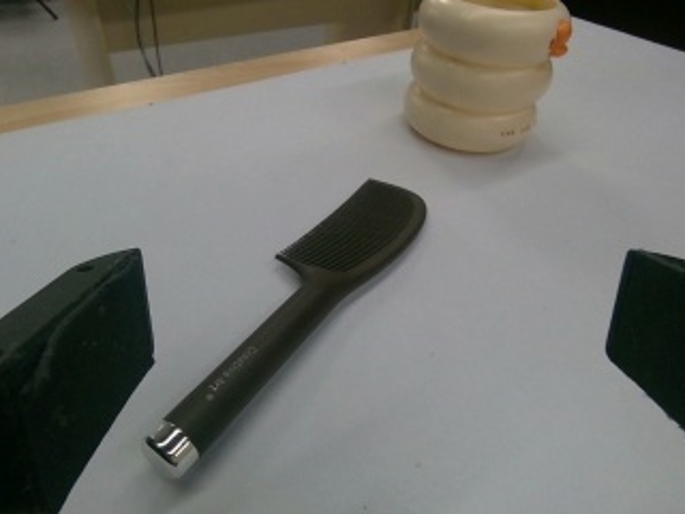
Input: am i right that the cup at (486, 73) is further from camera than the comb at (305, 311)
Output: Yes.
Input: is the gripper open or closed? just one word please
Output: open
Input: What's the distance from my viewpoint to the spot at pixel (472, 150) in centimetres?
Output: 34.8
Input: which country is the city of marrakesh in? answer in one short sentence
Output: marrakesh is in morocco.
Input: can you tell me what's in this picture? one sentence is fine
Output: a dark comb with a shiny silver end lies on a white table between two dark gripper fingers, with a cream-colored ringed cup behind it.
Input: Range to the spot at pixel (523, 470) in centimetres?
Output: 18.0
